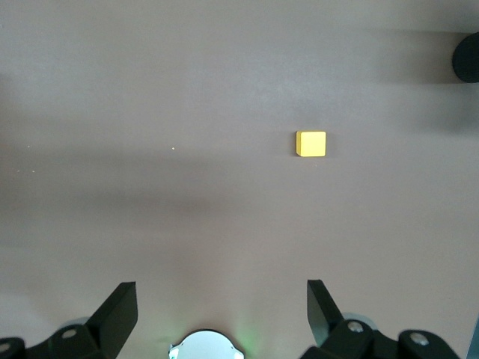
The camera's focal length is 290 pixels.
How wide is the yellow block, so I know how far to open the claw? In mm, please.
56

From where this photo was taken, how far away is the yellow block? In mm, please.
580

